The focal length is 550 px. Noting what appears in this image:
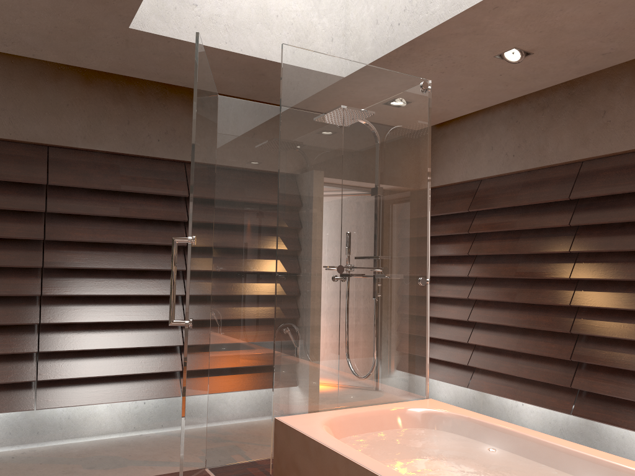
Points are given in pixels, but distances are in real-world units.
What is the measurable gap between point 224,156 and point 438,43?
143cm

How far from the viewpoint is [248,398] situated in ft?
10.9

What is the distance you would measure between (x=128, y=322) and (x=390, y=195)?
2.32 meters

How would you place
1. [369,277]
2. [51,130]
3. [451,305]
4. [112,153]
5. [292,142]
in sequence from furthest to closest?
1. [451,305]
2. [112,153]
3. [51,130]
4. [369,277]
5. [292,142]

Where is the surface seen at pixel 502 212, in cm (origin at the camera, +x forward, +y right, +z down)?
(455, 153, -21)

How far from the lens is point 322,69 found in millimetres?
2649

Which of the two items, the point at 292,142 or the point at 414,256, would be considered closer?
the point at 292,142

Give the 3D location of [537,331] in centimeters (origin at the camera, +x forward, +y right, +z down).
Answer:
(420, 168, 71)

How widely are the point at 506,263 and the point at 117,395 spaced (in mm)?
3141

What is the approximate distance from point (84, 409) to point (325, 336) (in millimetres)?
2325

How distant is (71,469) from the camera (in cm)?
312

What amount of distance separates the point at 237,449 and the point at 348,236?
1.53 metres

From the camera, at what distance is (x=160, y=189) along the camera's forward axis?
163 inches

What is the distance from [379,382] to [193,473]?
999mm

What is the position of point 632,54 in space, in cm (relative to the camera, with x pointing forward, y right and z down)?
(333, 190, -111)

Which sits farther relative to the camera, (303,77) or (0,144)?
(0,144)

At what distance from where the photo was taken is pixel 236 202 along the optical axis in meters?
3.34

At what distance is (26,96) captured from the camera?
3779mm

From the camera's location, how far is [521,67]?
141 inches

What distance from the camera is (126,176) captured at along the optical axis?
406 centimetres

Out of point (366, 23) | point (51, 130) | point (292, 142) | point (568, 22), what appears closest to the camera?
point (292, 142)

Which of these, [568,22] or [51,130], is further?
[51,130]

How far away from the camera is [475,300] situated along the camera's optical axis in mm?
4776
